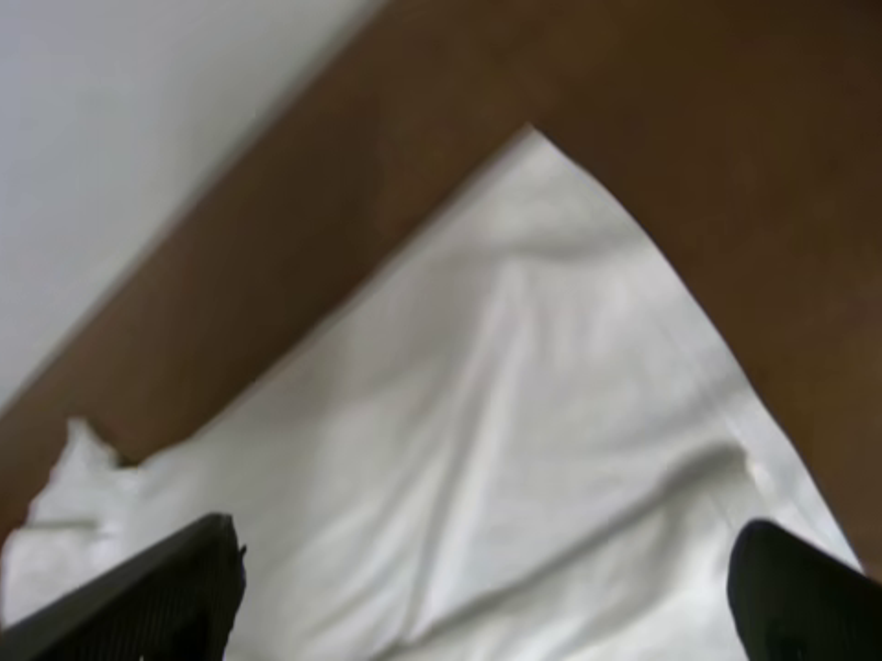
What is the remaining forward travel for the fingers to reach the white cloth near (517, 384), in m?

0.213 m ahead.

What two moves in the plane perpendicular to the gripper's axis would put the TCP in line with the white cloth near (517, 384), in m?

Move 0.016 m right and 0.092 m down.

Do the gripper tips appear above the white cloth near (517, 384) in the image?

No.

